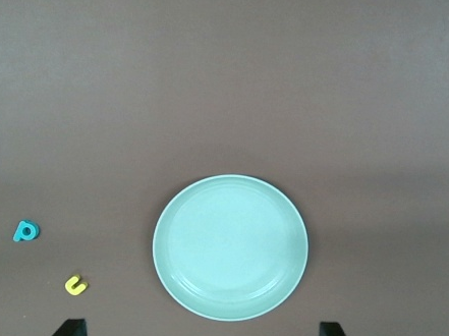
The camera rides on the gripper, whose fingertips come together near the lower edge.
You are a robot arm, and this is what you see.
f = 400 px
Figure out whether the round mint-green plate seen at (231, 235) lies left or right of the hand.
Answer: Right.
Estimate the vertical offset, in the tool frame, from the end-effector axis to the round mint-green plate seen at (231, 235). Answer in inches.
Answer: 1.8 inches down.
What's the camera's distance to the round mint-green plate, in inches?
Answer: About 20.5 inches.
